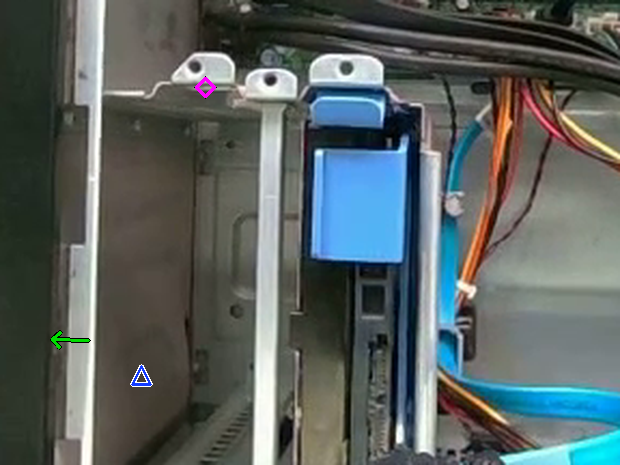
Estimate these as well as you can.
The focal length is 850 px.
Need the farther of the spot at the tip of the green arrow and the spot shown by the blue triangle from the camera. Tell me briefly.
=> Looks like the spot shown by the blue triangle.
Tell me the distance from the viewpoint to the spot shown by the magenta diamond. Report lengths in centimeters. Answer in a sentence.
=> The camera is 20.9 centimetres from the spot shown by the magenta diamond.
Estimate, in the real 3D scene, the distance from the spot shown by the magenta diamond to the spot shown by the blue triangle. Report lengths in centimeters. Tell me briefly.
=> approx 12.9 centimetres
